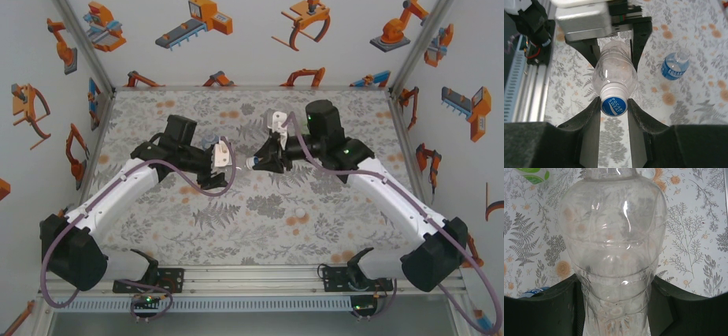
- Is the green-tinted bottle near column 533, row 173 to the gripper's left or to its right?
- left
- How far does the hand have to reach forward to get level with the green-tinted bottle near column 533, row 173? Roughly is fine.
- 0.27m
